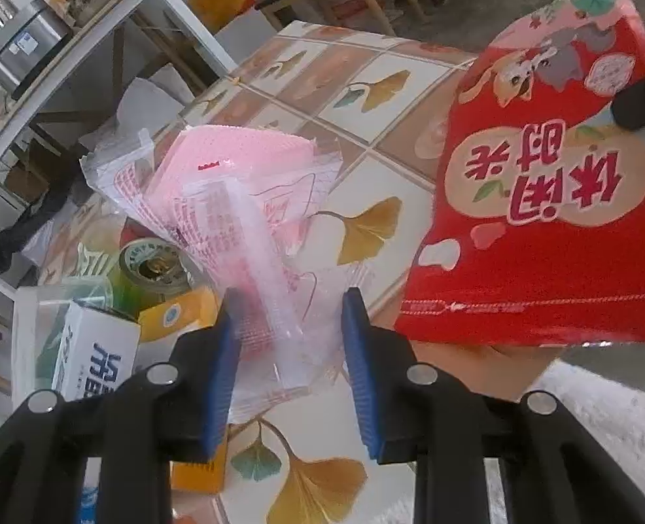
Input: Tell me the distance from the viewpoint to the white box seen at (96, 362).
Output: The white box seen at (96, 362) sits about 0.176 metres away.
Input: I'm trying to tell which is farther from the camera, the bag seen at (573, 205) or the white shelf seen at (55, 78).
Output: Looks like the white shelf.
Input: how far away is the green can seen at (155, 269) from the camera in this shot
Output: The camera is 0.273 metres from the green can seen at (155, 269).
